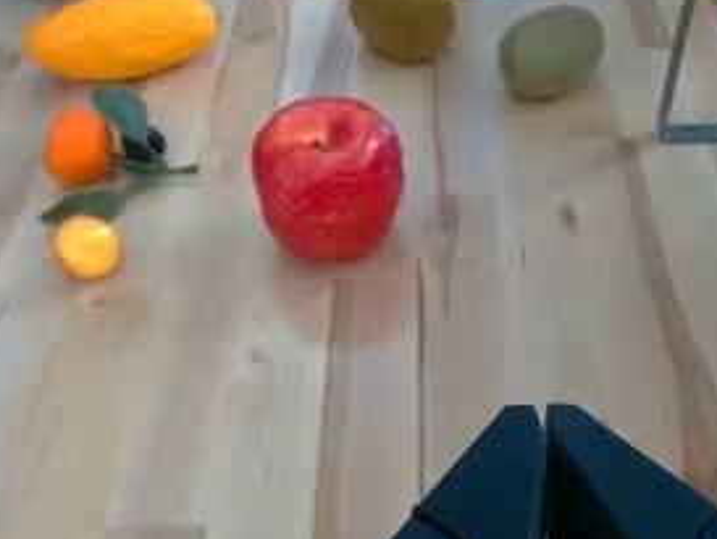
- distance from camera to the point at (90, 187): 20.0 inches
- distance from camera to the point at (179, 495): 14.6 inches
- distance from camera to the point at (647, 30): 22.9 inches
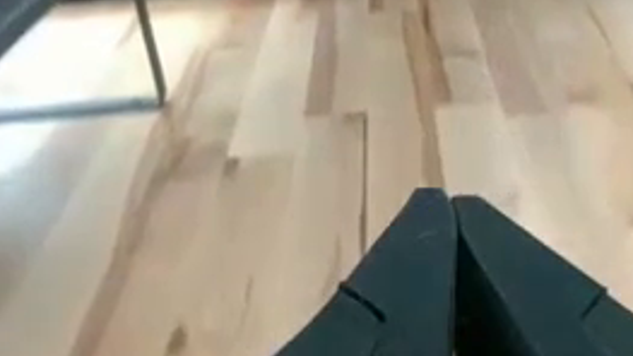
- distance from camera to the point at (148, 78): 20.0 inches
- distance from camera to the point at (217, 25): 21.9 inches
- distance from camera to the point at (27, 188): 16.9 inches
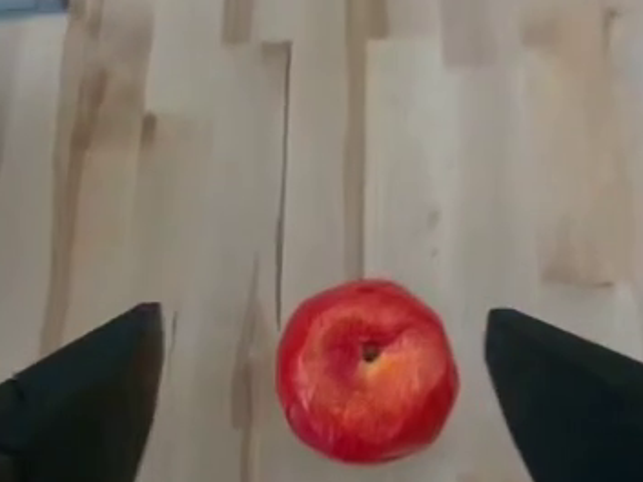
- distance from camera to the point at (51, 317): 12.3 inches
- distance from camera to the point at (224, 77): 13.5 inches
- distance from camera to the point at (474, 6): 13.6 inches
